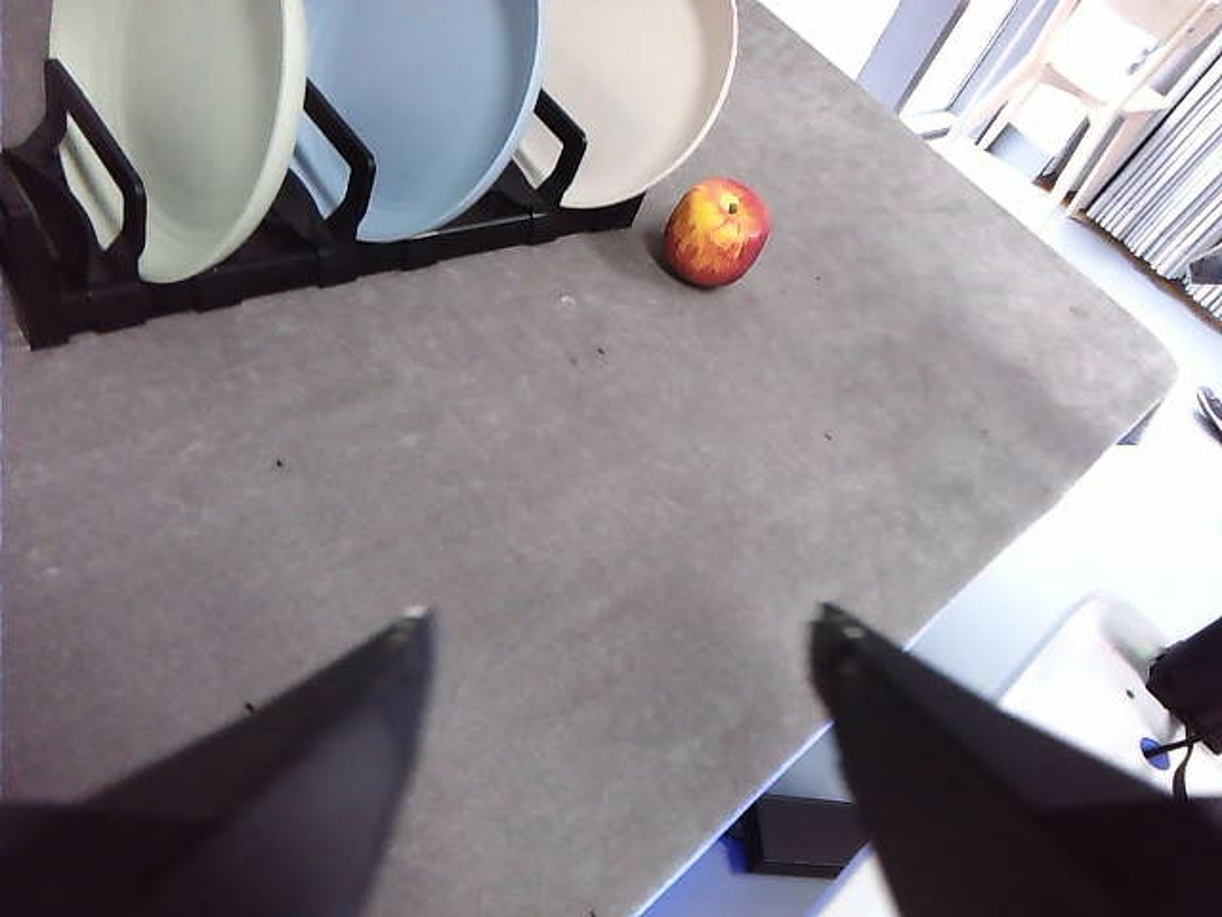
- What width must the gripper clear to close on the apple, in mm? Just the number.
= 68
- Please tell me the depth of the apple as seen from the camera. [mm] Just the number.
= 591
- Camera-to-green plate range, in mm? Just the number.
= 438
